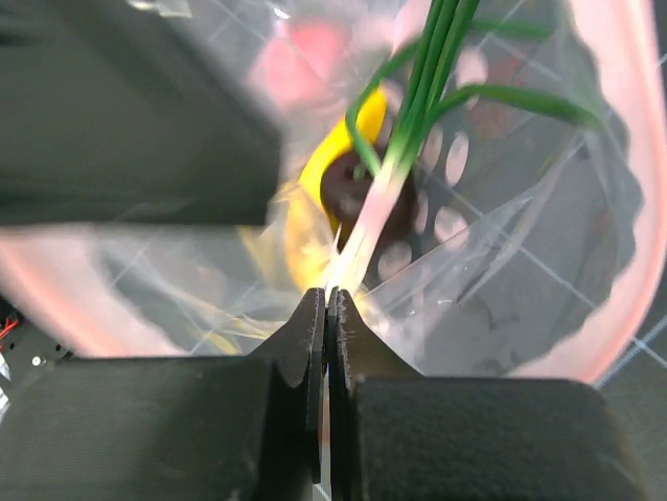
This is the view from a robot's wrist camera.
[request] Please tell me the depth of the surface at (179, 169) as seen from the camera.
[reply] 5.4 cm
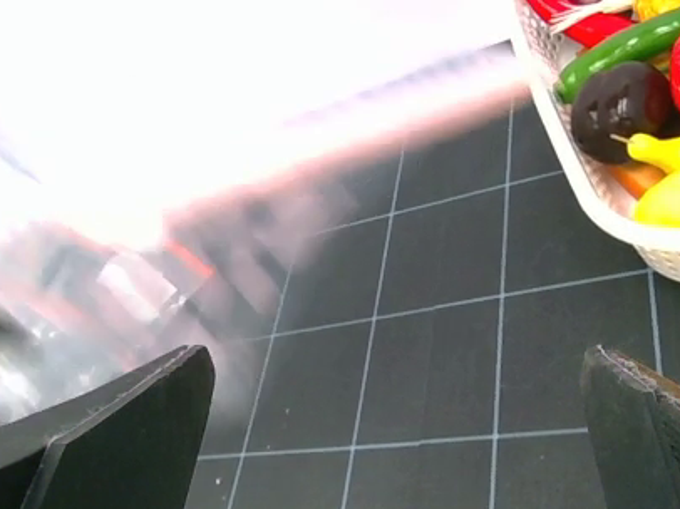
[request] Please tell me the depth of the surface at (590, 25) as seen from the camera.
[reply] 48.5 cm
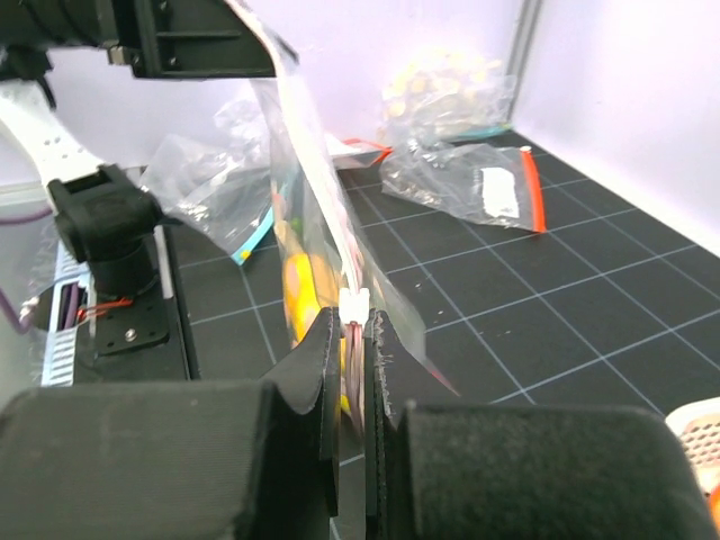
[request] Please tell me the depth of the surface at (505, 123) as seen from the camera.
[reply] 89.0 cm
